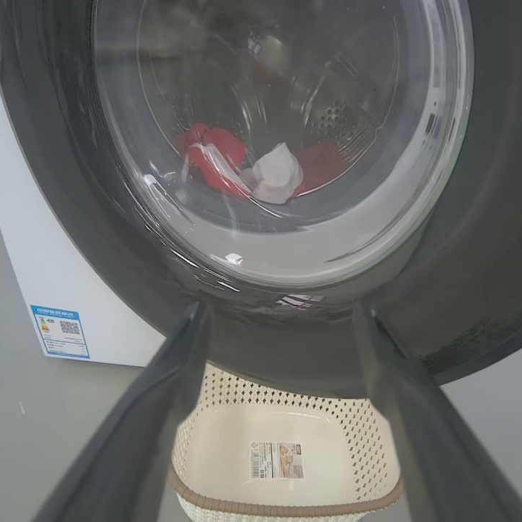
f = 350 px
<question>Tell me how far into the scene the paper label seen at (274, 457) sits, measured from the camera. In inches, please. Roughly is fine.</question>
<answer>about 20 inches</answer>
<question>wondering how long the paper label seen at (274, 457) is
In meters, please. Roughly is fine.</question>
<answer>about 0.08 meters</answer>
